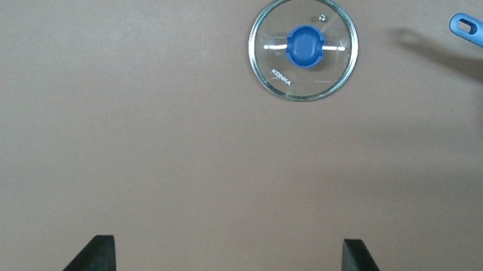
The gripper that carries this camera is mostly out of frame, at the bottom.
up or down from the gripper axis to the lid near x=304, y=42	up
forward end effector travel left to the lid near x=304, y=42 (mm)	417
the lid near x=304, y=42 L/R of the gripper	right
